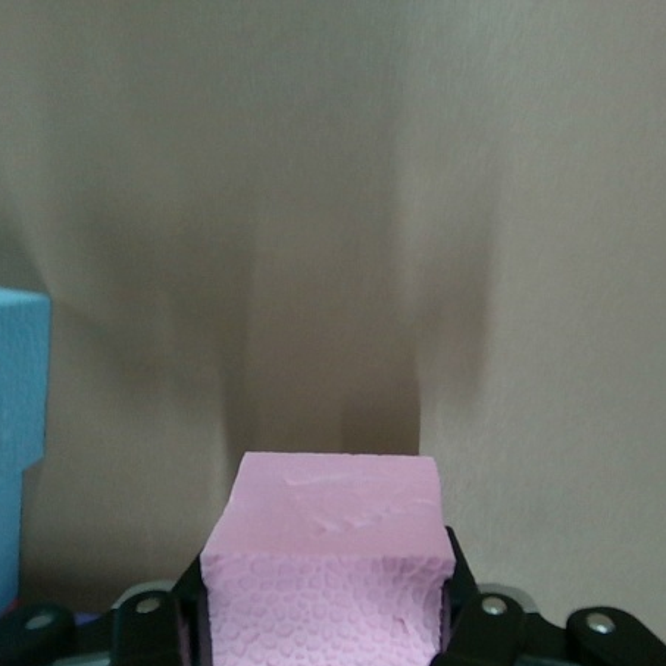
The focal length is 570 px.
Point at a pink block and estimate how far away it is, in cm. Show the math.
Position in the image: (328, 559)
Opposite edges: (205, 579), (444, 579)
Apparent size = 444 - 205 = 239 px
True size ~ 5.1 cm
Depth = focal length * true size / apparent size = 570 * 5.1 / 239 = 12.2 cm
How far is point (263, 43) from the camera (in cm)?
17.6
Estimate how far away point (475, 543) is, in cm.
20.8
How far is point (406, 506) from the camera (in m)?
0.140
